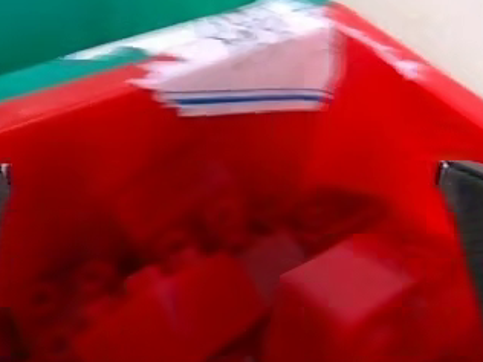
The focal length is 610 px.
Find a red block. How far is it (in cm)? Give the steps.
Position in the image: (333, 333)
Endpoints: (271, 319), (391, 348)
Span in the image = sqrt((391 - 271)^2 + (348 - 319)^2) = 123 px
Real span ≈ 3.0 cm
Depth = focal length * real span / span in the image = 610 * 3.0 / 123 = 14.9 cm
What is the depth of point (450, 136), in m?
0.17
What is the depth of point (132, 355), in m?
0.15
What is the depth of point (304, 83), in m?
0.19
